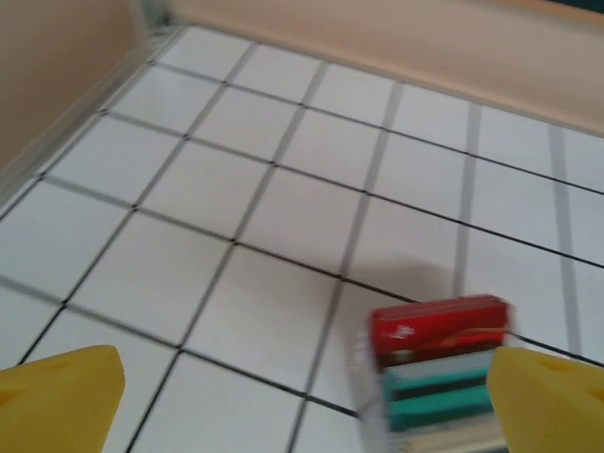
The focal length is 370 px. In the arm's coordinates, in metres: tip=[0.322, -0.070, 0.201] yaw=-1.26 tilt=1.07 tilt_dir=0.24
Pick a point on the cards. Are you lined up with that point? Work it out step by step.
Cards: at (440, 363)
Going straight down, the gripper lands at: (269, 438)
Gap right in the picture ≈ 0.096 m
Gap up in the picture ≈ 0.033 m
Picture right, in the arm's axes = (cos(yaw), sin(yaw)) = (cos(-1.26), sin(-1.26)) = (0.306, -0.952)
Picture up, in the arm's axes = (-sin(yaw), cos(yaw)) = (0.952, 0.306)
Move = gap right · picture right + gap up · picture up = 0.096 · (0.306, -0.952) + 0.033 · (0.952, 0.306) = (0.061, -0.081) m
Goal = tip + move = (0.322, -0.070) + (0.061, -0.081) = (0.383, -0.151) m
Length of the move = √(0.061² + (-0.081)²) = 0.101 m
Lined up (within 0.02 m)? 0.101 ≥ 0.02, so no
